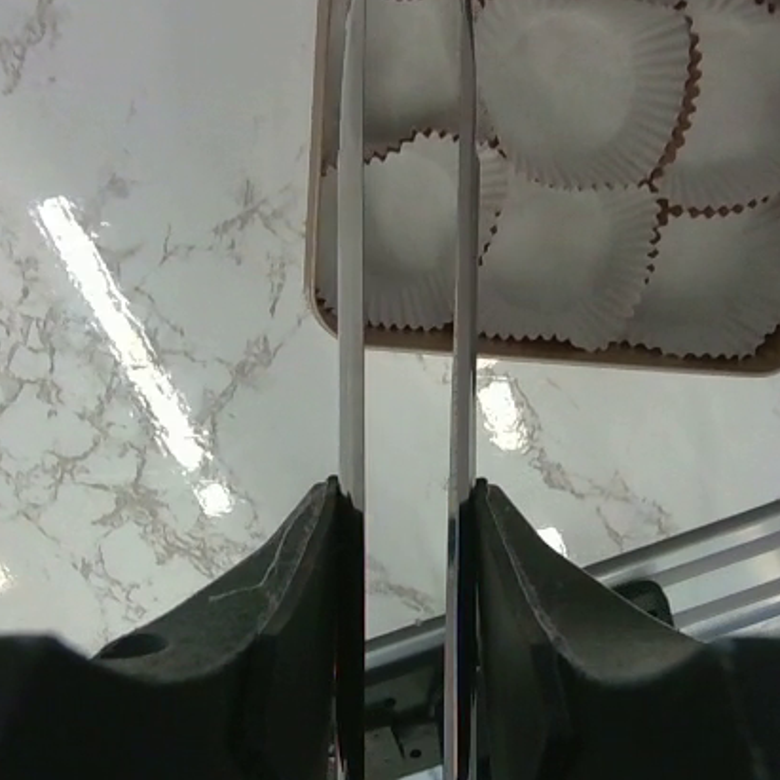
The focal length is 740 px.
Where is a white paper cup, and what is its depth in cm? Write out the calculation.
Pixel: (720, 289)
Opposite edges: (702, 356), (726, 215)
Size in the image = sqrt((726 - 702)^2 + (356 - 215)^2) = 143 px
Physical size ≈ 5.4 cm
Distance from the camera = focal length * physical size / size in the image = 740 * 5.4 / 143 = 27.9 cm
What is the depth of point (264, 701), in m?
0.063
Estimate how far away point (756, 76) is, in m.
0.254
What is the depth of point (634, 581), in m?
0.373
